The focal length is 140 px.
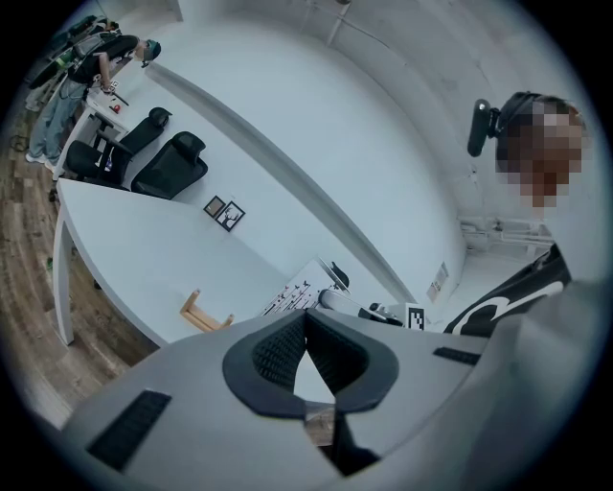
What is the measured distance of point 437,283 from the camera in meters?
1.54

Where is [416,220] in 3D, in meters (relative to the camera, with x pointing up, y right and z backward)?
(0.241, 1.121, -1.263)

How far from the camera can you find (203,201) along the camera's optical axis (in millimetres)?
948

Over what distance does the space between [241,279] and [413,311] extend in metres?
0.59

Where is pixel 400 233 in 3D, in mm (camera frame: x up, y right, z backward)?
(96, 892, -1225)

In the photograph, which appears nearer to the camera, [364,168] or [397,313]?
[397,313]

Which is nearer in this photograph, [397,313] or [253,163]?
[397,313]

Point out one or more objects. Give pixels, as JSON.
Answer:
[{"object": "card", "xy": [293, 292]}, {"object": "holder", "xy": [205, 312]}]

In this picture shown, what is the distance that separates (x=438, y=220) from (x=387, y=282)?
99.4 cm

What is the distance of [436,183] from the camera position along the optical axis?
130.7 centimetres

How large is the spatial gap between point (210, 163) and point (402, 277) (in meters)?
2.02

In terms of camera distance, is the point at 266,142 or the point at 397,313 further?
the point at 266,142

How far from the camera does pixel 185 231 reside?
20.25 inches

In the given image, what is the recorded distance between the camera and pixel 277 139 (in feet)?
2.86

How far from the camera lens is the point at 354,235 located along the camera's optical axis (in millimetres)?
1242

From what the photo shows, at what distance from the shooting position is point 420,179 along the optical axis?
122.6 centimetres

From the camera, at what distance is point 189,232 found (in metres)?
0.54

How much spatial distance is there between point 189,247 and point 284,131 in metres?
0.96
